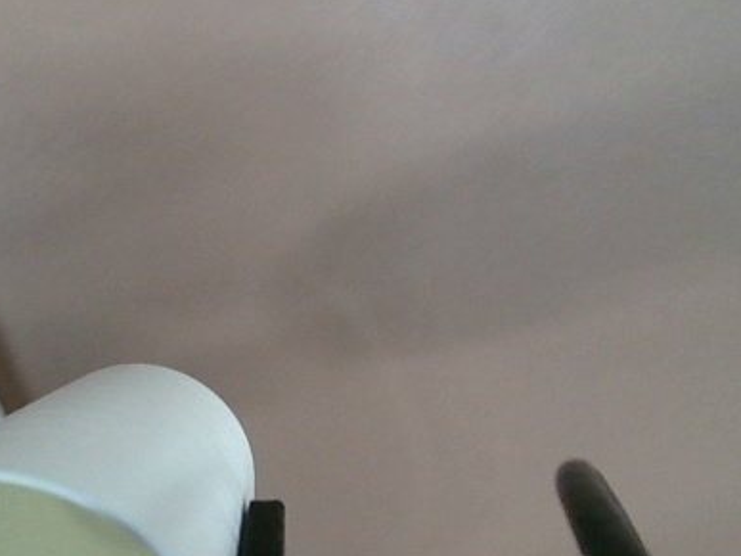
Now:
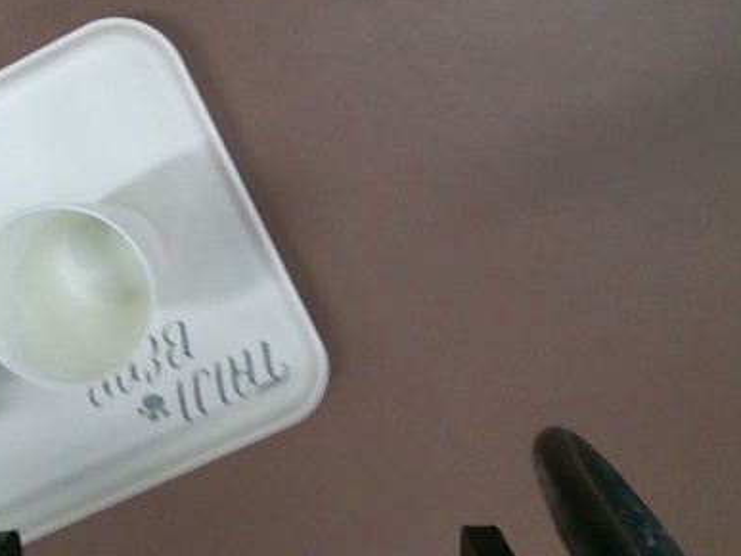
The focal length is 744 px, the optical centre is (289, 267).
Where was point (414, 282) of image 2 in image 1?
hidden
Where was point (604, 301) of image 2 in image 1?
[412, 528]
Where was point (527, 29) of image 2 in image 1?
[336, 203]
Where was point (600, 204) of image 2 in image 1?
[415, 419]
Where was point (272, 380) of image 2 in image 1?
out of view
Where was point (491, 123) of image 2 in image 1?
[283, 313]
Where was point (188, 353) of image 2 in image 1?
out of view
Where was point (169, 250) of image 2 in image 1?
out of view
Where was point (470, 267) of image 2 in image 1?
hidden
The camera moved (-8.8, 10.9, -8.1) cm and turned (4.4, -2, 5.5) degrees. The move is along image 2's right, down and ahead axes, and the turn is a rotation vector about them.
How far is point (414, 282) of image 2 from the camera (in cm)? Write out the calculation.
In image 1: hidden, so can't triangulate
Estimated depth ≈ 37.9 cm
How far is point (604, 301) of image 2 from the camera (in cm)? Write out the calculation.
In image 1: (412, 528)
Lens distortion: small
Corrected for the turn = (412, 528) rotated by (-4.4, 2, -5.5) degrees = (471, 581)
Disparity in y = 581 - 301 = 280 px
Pixels from centre = 581 - 267 = 314 px
Depth = (focal length · move down - pixels from centre · move ahead) / disparity = (744 · 10.9 - 314 · (-8.1)) / 280 = (8109.6 - (-2543.4)) / 280 = 10653 / 280 = 38.0 cm
